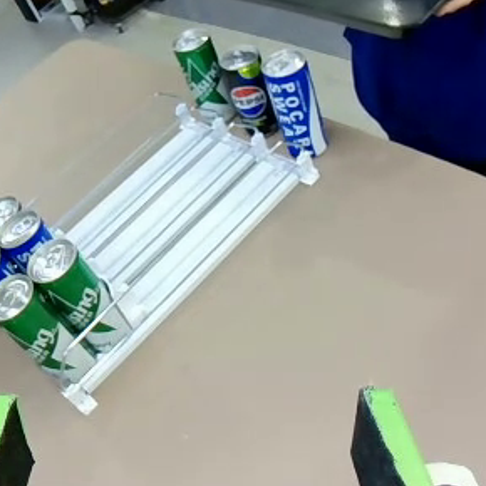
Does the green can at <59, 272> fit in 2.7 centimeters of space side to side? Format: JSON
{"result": false}
